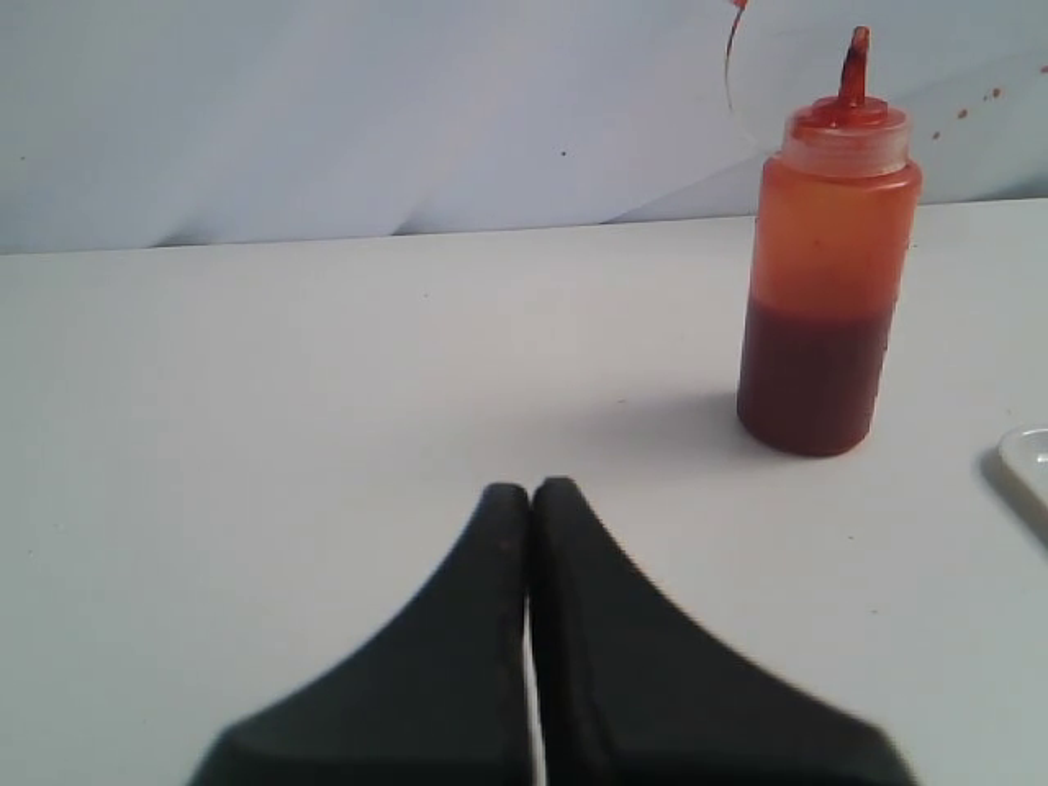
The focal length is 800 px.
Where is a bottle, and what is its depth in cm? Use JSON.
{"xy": [842, 180], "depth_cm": 36.2}
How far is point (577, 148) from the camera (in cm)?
68.1
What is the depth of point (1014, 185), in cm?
74.3
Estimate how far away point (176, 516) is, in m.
0.412
